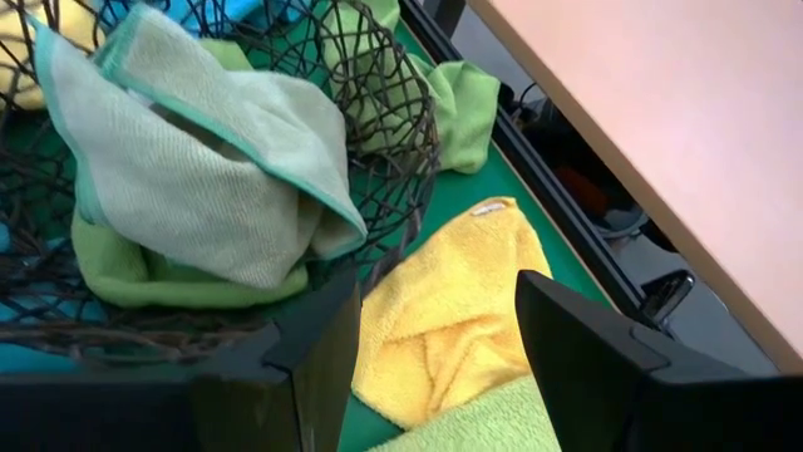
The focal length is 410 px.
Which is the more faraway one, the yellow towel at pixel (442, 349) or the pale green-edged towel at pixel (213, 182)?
The yellow towel, I'd say.

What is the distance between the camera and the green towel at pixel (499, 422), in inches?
10.8 inches or so.

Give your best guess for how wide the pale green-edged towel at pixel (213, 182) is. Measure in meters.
Best guess: 0.104 meters.

